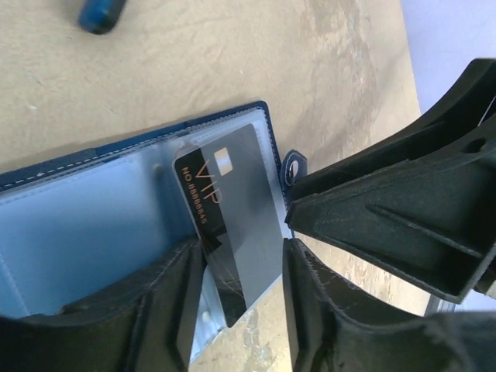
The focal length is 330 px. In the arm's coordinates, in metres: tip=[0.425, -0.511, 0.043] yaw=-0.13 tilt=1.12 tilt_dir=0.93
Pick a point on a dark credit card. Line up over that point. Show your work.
Dark credit card: pixel (232, 209)
Spot straight below the gripper: (222, 241)
Offset right in the image ≈ 0.006 m
Offset up in the image ≈ 0.015 m
Image right, in the arm's axes = (cos(yaw), sin(yaw)) = (cos(-0.13), sin(-0.13)) = (0.992, -0.130)
Image up, in the arm's axes = (-sin(yaw), cos(yaw)) = (0.130, 0.992)
Move = offset right * image right + offset up * image up = 0.006 * (0.992, -0.130) + 0.015 * (0.130, 0.992) = (0.008, 0.014) m
Goal = tip + move = (0.425, -0.511) + (0.008, 0.014) = (0.433, -0.497) m
Length of the move = sqrt(0.008^2 + 0.014^2) = 0.016 m
Already lined up (within 0.02 m)? 0.016 < 0.02, so yes
